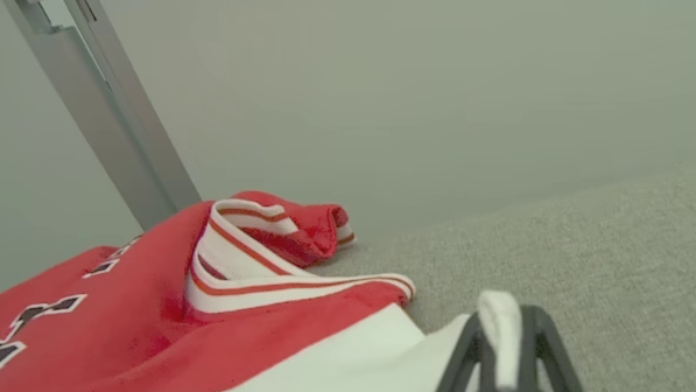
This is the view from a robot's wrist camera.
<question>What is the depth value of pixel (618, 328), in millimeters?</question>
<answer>It's about 182mm away.</answer>
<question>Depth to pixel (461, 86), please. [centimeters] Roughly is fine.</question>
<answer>Somewhere near 55cm.</answer>
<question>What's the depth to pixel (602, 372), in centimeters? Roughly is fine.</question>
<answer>About 17cm from the camera.</answer>
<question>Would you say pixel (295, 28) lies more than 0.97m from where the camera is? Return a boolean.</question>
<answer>false</answer>
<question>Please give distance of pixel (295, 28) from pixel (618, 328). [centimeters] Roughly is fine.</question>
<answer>Looks like 43cm.</answer>
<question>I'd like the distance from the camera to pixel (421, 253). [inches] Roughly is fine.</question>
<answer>Pixel (421, 253) sits about 11in away.</answer>
